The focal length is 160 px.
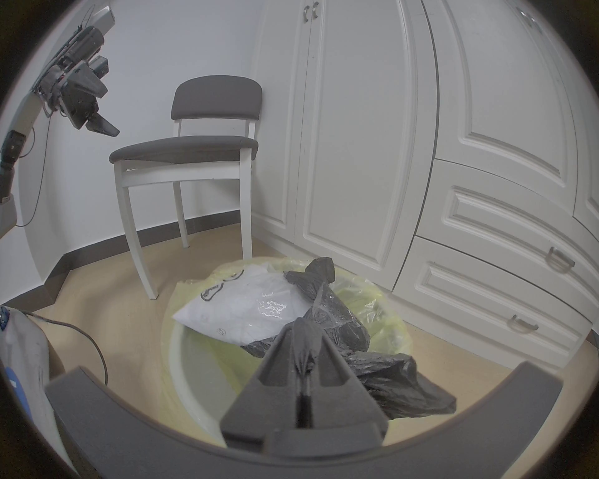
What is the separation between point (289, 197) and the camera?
0.603 meters

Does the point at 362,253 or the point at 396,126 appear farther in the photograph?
the point at 362,253

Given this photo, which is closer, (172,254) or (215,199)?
(172,254)

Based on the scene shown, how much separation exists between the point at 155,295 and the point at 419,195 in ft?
2.581

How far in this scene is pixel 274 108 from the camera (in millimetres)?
528

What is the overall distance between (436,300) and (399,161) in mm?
363

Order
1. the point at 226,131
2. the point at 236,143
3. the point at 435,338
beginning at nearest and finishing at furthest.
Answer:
the point at 236,143 → the point at 435,338 → the point at 226,131

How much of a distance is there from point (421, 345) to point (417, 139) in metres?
0.519

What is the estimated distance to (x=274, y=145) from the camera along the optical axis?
23.05 inches

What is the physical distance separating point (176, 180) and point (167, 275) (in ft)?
1.345

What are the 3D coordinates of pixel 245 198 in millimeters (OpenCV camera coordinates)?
(-129, -99, 367)

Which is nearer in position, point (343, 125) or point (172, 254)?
point (343, 125)

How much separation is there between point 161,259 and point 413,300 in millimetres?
966

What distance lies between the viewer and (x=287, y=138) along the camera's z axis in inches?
20.99

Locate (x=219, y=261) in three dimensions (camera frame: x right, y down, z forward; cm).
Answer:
(-34.0, 9.0, 64.3)

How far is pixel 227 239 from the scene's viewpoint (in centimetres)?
82.8

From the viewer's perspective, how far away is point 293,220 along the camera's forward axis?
621mm

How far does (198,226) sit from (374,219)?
36.62 inches

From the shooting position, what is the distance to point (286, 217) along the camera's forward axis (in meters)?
0.648

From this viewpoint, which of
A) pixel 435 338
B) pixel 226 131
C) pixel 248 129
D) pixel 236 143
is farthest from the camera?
pixel 226 131

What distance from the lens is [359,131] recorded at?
1.193 feet

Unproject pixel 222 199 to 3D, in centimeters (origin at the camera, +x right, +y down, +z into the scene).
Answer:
(-47.2, -24.5, 91.3)

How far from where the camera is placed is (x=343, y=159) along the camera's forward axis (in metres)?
0.419
